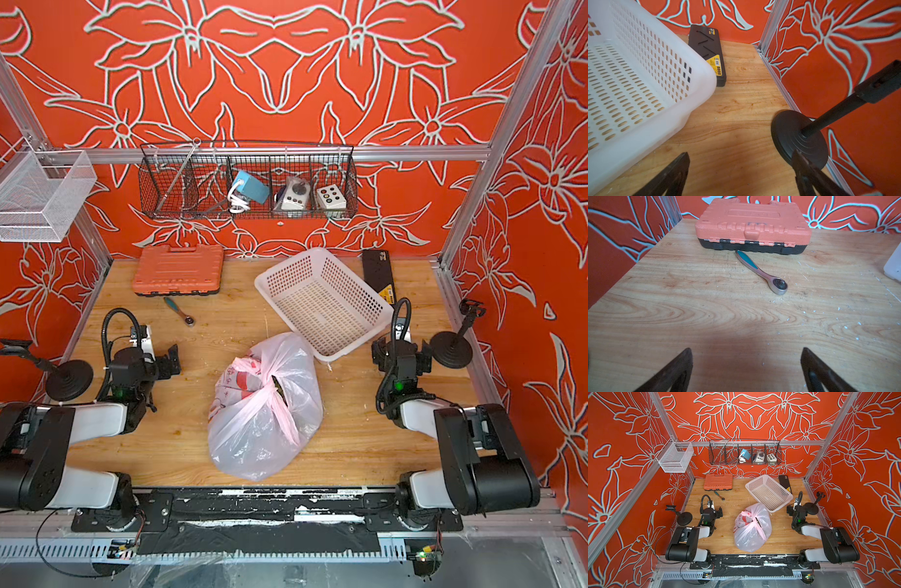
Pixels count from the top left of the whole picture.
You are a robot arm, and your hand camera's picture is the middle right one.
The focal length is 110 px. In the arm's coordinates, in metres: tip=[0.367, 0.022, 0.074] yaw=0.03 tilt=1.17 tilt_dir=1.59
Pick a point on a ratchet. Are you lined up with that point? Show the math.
Ratchet: pixel (762, 274)
Where the gripper would land, going straight down: (745, 364)
Gap right in the picture: about 0.033 m
Gap up in the picture: about 0.145 m
Picture right, in the arm's axes = (cos(yaw), sin(yaw)) = (cos(0.03), sin(0.03)) = (1.000, 0.030)
Picture up, in the arm's axes = (-sin(yaw), cos(yaw)) = (-0.030, 1.000)
Move = gap right * picture right + gap up * picture up = 0.033 * (1.000, 0.030) + 0.145 * (-0.030, 1.000) = (0.029, 0.146) m
New position = tip + move = (0.367, 0.022) + (0.029, 0.146) = (0.396, 0.168) m
Length of the move = sqrt(0.029^2 + 0.146^2) = 0.149 m
Lined up (within 0.02 m)? 0.149 >= 0.02, so no
